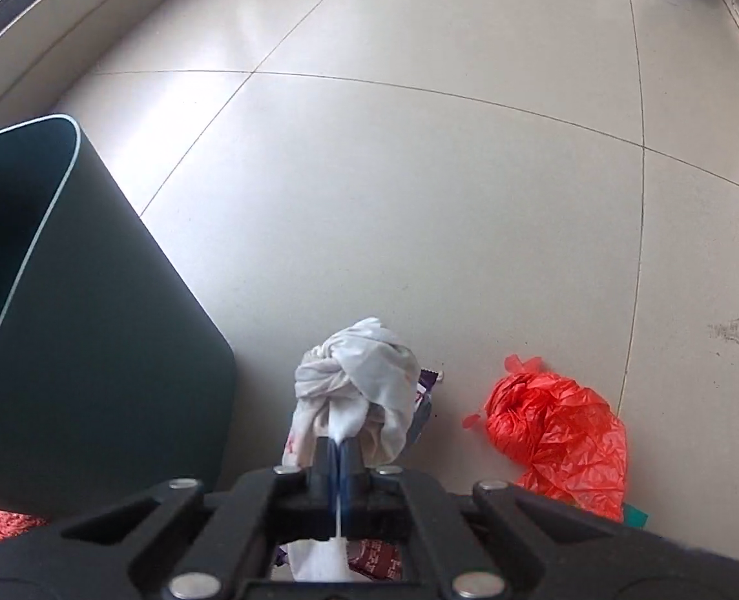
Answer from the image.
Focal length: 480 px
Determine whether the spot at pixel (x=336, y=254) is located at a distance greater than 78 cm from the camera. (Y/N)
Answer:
N
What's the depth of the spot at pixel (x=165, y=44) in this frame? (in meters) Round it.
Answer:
approx. 0.82 m
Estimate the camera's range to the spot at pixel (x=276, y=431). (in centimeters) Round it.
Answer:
approx. 43 cm
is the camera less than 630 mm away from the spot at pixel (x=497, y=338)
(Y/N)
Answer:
Y
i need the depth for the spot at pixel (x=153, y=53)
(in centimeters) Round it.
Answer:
approx. 81 cm
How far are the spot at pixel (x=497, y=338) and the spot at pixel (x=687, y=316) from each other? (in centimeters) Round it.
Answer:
approx. 23 cm
